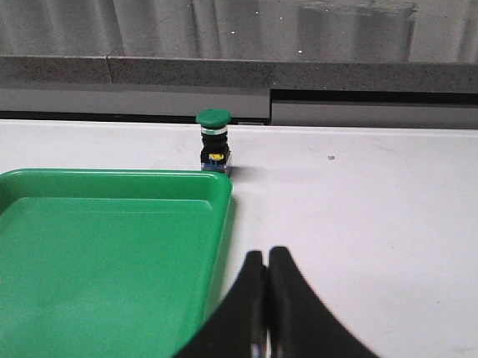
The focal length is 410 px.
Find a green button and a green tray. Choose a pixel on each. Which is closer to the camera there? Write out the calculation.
Green button: pixel (210, 118), depth ≈ 43.6 cm
Green tray: pixel (110, 252), depth ≈ 37.1 cm
Depths: 37.1 < 43.6
Closer: green tray
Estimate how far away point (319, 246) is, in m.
0.374
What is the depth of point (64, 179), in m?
0.440
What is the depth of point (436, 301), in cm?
32.0
